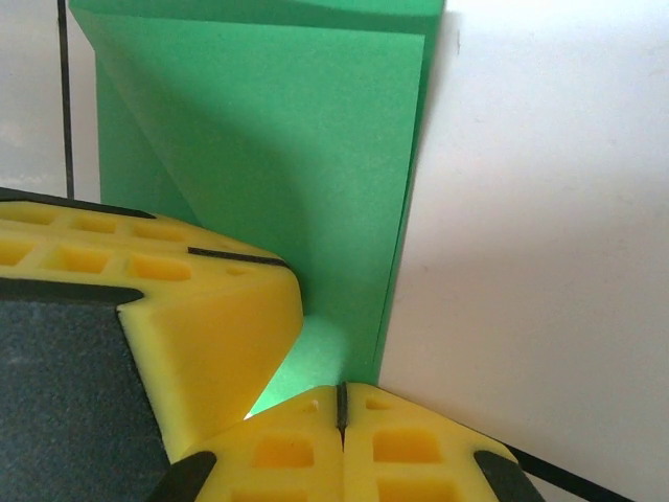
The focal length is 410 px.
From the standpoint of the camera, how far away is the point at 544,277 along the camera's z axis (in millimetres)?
69

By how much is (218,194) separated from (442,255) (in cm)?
5.3

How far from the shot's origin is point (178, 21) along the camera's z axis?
9.3cm

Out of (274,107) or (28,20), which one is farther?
(28,20)

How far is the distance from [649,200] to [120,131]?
0.394 ft

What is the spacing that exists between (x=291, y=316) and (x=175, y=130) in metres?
0.054

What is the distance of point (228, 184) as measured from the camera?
94mm

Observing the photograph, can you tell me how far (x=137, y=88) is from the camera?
0.338 feet

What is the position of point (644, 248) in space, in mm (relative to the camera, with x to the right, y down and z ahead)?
(47, -1, 62)

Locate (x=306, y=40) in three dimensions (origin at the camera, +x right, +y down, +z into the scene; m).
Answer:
(-0.005, -0.041, 0.078)

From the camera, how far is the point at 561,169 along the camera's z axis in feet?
0.213

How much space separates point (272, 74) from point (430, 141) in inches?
1.37

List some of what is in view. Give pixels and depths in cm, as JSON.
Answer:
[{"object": "paper", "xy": [272, 136], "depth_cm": 8.5}]

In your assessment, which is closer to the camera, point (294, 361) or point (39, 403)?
point (39, 403)

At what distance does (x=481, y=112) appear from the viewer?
0.226 feet

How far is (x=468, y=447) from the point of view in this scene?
0.064 metres

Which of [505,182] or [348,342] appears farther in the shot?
[348,342]

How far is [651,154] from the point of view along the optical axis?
0.059m
